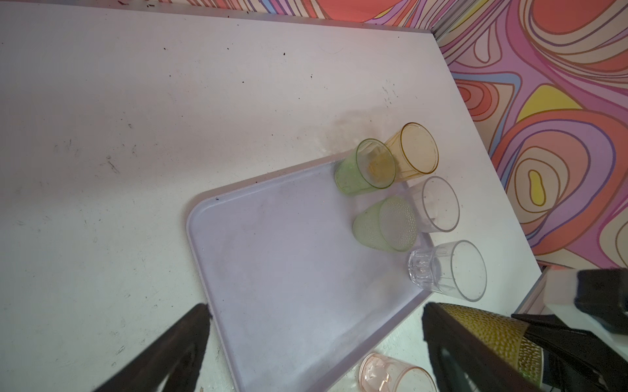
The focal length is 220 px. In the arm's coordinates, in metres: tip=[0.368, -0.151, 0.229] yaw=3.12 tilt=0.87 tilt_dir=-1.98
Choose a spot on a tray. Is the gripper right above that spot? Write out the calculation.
Tray: pixel (308, 296)
Spot straight below the gripper: (243, 287)
Offset right in the picture ≈ 0.089 m
Offset up in the picture ≈ -0.013 m
Picture right, in the arm's axes = (cos(yaw), sin(yaw)) = (cos(3.12), sin(3.12)) = (-1.000, 0.022)
Picture up, in the arm's axes = (-sin(yaw), cos(yaw)) = (-0.022, -1.000)
Move = offset right × picture right + offset up × picture up = 0.089 × (-1.000, 0.022) + (-0.013) × (-0.022, -1.000) = (-0.089, 0.015) m
Target = tip + move = (0.368, -0.151) + (-0.089, 0.015) = (0.279, -0.136) m
Distance to move = √((-0.089)² + 0.015²) = 0.090 m
Lined up (within 0.02 m)? 0.090 ≥ 0.02, so no
